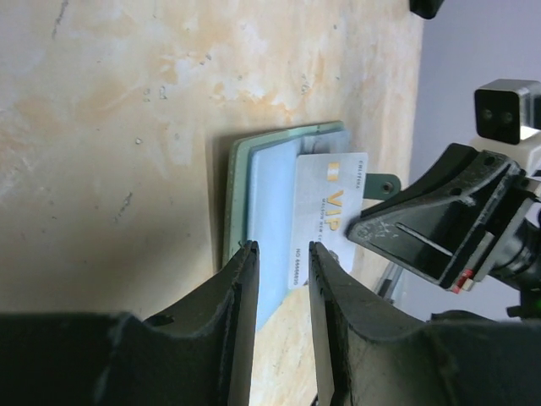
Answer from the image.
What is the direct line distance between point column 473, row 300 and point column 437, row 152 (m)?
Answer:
0.315 metres.
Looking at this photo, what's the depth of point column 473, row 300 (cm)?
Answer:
72.3 centimetres.
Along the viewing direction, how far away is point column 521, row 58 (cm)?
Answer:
56.0 centimetres.
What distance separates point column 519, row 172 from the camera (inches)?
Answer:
9.8 inches.
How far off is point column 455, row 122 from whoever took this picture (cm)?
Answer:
63.2 centimetres.
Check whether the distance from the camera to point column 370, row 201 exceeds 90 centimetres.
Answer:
No.
